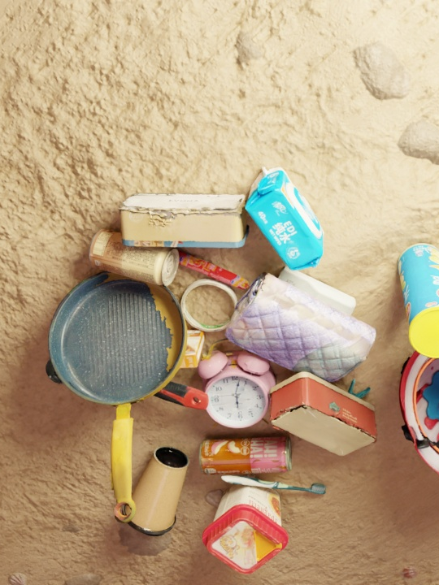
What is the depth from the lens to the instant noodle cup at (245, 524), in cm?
124.6
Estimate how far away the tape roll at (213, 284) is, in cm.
112.9
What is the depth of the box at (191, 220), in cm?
102.8
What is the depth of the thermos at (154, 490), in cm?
125.2
